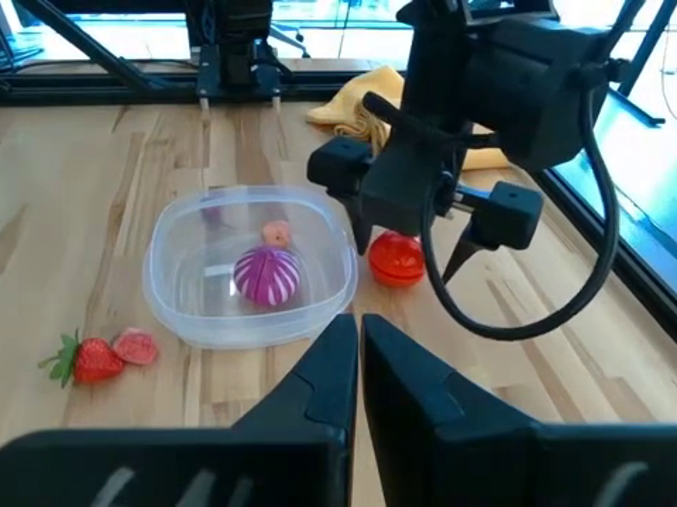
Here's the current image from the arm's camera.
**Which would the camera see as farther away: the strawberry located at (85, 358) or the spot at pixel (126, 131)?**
The spot at pixel (126, 131).

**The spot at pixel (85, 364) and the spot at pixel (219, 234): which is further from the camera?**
The spot at pixel (219, 234).

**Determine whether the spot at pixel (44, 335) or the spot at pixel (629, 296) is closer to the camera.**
The spot at pixel (44, 335).

